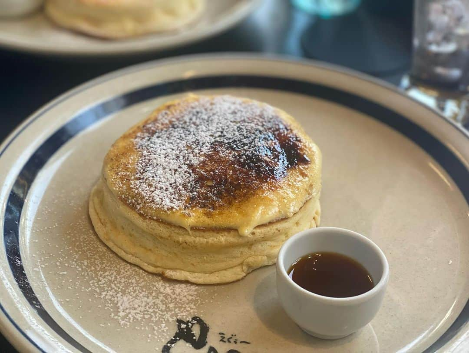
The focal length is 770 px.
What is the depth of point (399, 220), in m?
0.445
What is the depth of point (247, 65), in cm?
55.8
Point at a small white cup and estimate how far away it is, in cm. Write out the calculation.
Pixel: (330, 307)
Endpoints: (328, 338), (334, 228)
Apparent size = √((334 - 328)² + (338 - 228)²) = 110 px
Actual size ≈ 5.3 cm
Depth = focal length × actual size / apparent size = 770 × 5.3 / 110 = 37.1 cm
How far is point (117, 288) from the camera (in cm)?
40.4
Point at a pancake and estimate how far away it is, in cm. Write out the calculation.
Pixel: (207, 188)
Endpoints: (91, 217), (320, 160)
Apparent size = √((320 - 91)² + (217 - 160)²) = 236 px
Actual size ≈ 12.8 cm
Depth = focal length × actual size / apparent size = 770 × 12.8 / 236 = 41.8 cm
